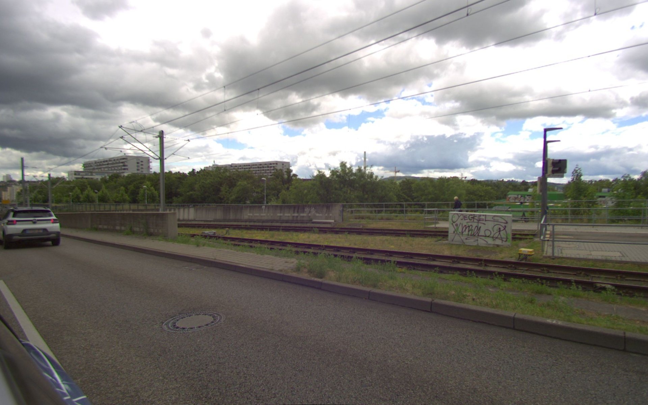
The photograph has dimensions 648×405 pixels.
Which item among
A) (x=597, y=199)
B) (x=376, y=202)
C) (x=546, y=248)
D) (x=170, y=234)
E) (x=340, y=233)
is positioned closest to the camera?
(x=546, y=248)

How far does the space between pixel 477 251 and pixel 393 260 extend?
3.19 meters

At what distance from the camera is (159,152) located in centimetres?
2677

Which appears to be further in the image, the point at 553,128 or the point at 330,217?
the point at 330,217

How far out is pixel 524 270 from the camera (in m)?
8.80

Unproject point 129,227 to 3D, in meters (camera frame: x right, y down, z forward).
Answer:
(-9.23, 1.23, 16.40)

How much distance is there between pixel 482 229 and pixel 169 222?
12.6 m

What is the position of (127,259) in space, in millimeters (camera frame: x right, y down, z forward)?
(-5683, 1666, 9962)

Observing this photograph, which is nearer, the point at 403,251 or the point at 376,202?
the point at 403,251

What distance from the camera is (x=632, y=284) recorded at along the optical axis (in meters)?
7.34

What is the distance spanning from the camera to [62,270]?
27.2ft

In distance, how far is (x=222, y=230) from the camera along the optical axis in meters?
25.0

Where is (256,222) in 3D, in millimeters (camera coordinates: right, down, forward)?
(-4980, 1662, 26882)

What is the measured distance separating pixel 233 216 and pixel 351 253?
64.1 feet

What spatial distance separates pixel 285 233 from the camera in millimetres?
21196

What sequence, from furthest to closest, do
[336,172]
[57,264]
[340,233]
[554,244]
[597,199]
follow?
[336,172], [597,199], [340,233], [554,244], [57,264]

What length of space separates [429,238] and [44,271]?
550 inches

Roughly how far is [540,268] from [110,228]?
767 inches

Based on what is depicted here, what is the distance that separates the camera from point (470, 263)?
992cm

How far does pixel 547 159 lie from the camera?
12.5 m

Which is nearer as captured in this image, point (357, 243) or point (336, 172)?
point (357, 243)

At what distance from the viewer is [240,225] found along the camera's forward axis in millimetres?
28072

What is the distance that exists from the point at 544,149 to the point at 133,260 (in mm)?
14388
